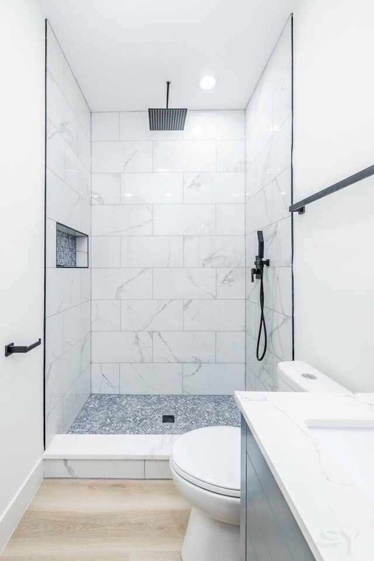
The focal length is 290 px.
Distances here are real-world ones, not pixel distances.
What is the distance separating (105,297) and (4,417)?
4.55 feet

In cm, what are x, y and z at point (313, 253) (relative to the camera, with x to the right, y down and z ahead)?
(61, -13, 140)

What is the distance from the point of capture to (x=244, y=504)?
33.3 inches

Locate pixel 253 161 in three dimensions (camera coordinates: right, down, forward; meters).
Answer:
(0.54, -0.96, 2.34)

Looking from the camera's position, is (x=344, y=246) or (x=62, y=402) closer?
(x=344, y=246)

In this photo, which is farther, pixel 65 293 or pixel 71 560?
pixel 65 293

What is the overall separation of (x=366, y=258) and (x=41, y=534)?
1831mm

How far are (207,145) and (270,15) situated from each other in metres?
1.02

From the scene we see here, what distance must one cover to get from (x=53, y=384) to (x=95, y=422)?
532 mm

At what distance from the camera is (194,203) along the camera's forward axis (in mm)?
2576

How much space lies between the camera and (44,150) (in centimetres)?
167

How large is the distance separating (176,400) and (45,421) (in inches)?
43.8

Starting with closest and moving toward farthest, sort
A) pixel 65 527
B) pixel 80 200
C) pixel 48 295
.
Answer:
pixel 65 527, pixel 48 295, pixel 80 200

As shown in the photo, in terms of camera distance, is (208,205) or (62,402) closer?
(62,402)

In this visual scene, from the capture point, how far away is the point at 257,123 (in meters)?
2.23

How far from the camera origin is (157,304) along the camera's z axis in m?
2.60

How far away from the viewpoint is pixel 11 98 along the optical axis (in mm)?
1331

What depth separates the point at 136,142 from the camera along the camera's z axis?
8.43 ft

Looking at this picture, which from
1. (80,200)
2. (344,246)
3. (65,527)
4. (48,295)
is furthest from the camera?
(80,200)

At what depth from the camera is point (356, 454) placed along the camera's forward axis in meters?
0.70

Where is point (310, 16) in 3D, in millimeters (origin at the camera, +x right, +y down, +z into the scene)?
(615, -1315, 1433)

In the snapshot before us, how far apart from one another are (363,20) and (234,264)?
1.76m

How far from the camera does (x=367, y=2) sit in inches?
39.8
